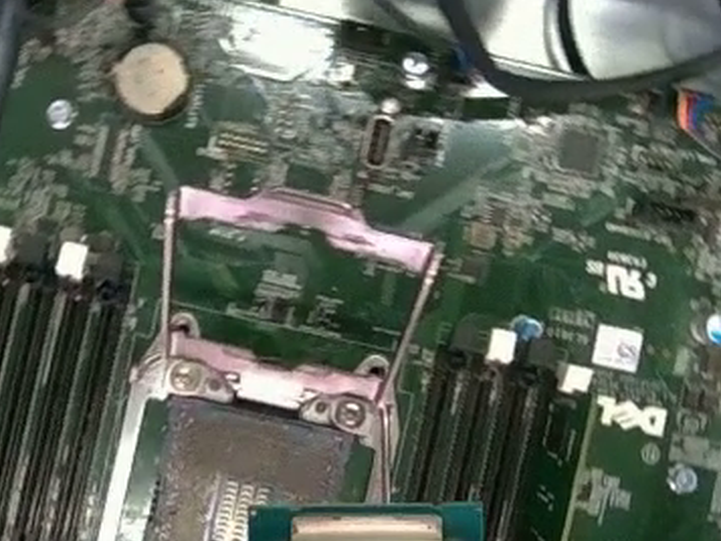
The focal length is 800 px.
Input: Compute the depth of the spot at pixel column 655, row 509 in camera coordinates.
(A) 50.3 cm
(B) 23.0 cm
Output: B
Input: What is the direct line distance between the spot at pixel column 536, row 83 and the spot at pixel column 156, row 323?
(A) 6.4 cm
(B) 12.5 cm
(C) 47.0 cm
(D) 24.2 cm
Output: B
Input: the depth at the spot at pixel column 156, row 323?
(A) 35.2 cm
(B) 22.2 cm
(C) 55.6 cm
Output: B
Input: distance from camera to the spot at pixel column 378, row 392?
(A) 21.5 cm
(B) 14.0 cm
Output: A
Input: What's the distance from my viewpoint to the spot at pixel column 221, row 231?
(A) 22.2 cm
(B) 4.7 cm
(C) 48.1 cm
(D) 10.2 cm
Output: A
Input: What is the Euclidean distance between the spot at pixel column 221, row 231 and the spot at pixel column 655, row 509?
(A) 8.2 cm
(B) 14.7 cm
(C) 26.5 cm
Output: B
